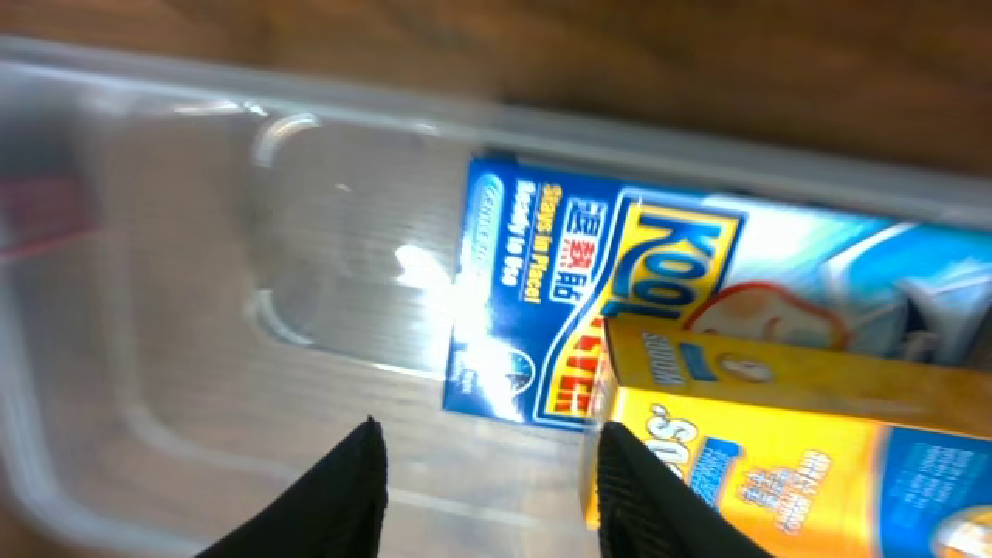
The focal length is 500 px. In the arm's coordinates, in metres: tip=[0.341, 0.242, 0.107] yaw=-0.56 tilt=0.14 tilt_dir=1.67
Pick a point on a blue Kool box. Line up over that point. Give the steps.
Blue Kool box: pixel (591, 247)
Going straight down, the gripper lands at: (513, 300)
Error right in the image ~ 0.025 m
Error up in the image ~ 0.020 m
Image right, in the arm's axes = (cos(yaw), sin(yaw)) = (cos(-0.56), sin(-0.56)) = (0.847, -0.531)
Image up, in the arm's axes = (-sin(yaw), cos(yaw)) = (0.531, 0.847)
Move = error right * image right + error up * image up = 0.025 * (0.847, -0.531) + 0.020 * (0.531, 0.847) = (0.032, 0.004) m
Goal = tip + move = (0.341, 0.242) + (0.032, 0.004) = (0.373, 0.246) m
Length of the move = sqrt(0.032**2 + 0.004**2) = 0.032 m
Already lined up (within 0.02 m)? 0.032 >= 0.02, so no
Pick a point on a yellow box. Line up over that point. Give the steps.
Yellow box: pixel (828, 442)
Going straight down, the gripper lands at: (513, 300)
Error right in the image ~ 0.094 m
Error up in the image ~ -0.027 m
Image right, in the arm's axes = (cos(yaw), sin(yaw)) = (cos(-0.56), sin(-0.56)) = (0.847, -0.531)
Image up, in the arm's axes = (-sin(yaw), cos(yaw)) = (0.531, 0.847)
Move = error right * image right + error up * image up = 0.094 * (0.847, -0.531) + (-0.027) * (0.531, 0.847) = (0.065, -0.073) m
Goal = tip + move = (0.341, 0.242) + (0.065, -0.073) = (0.406, 0.169) m
Length of the move = sqrt(0.065**2 + (-0.073)**2) = 0.098 m
Already lined up (within 0.02 m)? 0.098 >= 0.02, so no
